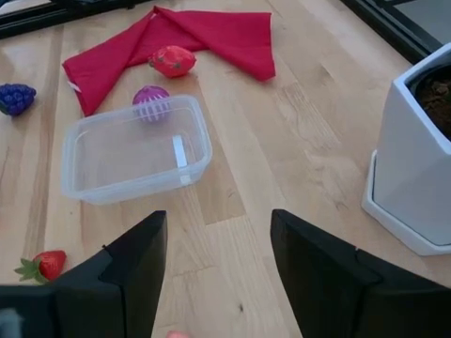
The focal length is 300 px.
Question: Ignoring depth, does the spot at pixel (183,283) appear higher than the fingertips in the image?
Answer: no

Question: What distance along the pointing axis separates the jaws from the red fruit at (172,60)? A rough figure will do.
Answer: 0.40 m

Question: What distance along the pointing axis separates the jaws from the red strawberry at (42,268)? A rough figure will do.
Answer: 0.16 m

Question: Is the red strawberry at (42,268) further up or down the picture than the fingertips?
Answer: down

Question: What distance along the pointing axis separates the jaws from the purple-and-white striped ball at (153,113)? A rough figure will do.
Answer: 0.31 m

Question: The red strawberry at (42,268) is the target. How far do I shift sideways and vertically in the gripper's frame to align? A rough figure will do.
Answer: left 0.16 m; down 0.15 m

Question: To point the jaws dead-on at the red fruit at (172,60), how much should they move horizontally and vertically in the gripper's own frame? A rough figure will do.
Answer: left 0.04 m; up 0.05 m

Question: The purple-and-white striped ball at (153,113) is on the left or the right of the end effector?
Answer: left

